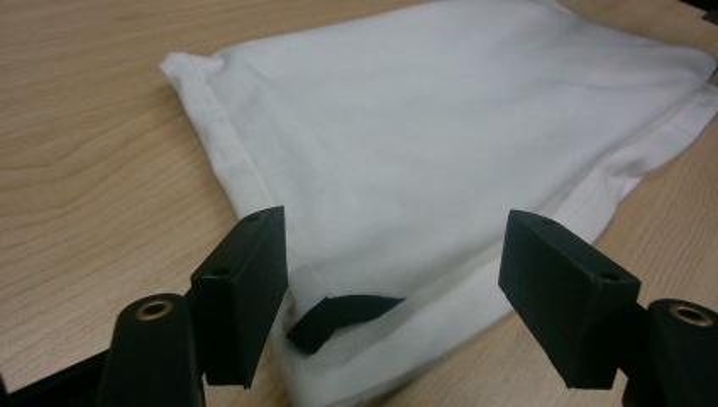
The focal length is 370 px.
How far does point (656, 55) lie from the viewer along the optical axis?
0.871 feet

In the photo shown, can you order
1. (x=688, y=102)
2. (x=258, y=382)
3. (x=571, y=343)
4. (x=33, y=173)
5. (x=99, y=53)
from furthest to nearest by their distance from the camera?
1. (x=688, y=102)
2. (x=99, y=53)
3. (x=33, y=173)
4. (x=258, y=382)
5. (x=571, y=343)

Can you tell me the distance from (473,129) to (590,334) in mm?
142

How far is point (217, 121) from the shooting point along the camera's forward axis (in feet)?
0.520

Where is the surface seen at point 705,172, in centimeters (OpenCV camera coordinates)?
(20.3, -1.8, 21.3)

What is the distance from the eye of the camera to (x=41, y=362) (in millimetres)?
106

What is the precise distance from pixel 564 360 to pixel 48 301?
5.80 inches

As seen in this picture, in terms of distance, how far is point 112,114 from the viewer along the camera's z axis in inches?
6.89

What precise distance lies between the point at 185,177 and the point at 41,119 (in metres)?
0.076

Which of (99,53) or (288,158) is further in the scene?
(99,53)

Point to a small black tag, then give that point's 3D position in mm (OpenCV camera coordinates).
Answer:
(334,314), at (-6, 28, 94)

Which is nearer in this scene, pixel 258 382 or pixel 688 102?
pixel 258 382

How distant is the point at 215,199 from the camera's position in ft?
0.498

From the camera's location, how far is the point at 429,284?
13.3 cm

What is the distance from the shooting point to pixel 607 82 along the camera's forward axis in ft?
0.791

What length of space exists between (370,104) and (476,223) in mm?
90

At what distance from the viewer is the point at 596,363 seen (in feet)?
0.220

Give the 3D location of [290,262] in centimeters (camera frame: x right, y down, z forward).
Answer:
(-1.8, 1.6, 10.1)
